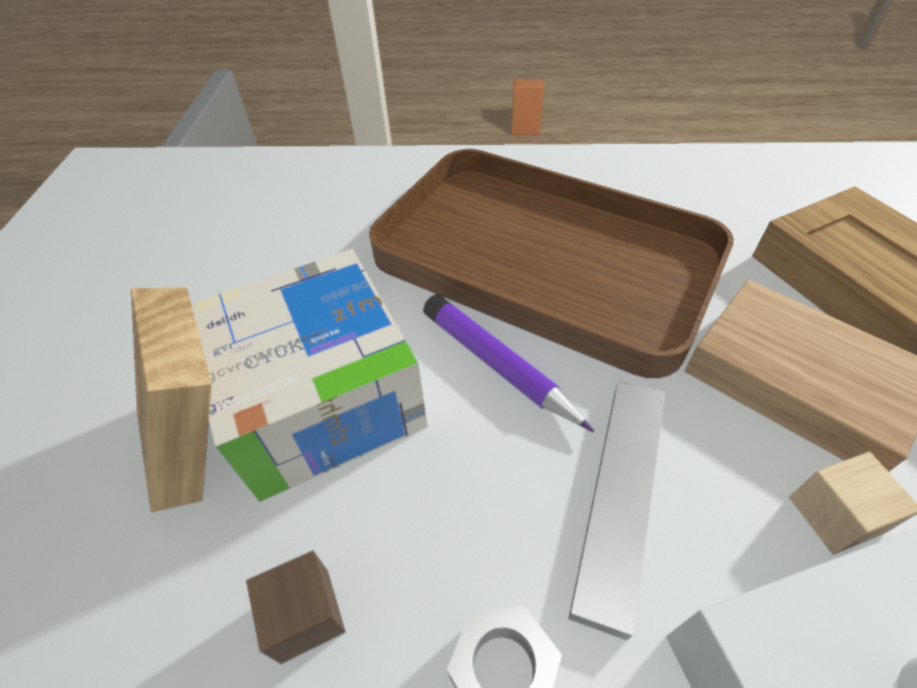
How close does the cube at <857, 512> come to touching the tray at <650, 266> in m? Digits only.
0.084

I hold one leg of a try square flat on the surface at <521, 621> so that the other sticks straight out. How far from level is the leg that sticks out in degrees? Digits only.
90

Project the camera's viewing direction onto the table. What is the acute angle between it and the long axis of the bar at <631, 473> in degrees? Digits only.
22

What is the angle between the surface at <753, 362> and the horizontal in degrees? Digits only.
0

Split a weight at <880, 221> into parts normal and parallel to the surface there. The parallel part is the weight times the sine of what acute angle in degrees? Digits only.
0

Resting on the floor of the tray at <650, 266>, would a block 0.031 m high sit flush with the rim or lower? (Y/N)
N

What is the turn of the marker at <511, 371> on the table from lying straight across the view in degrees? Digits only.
47

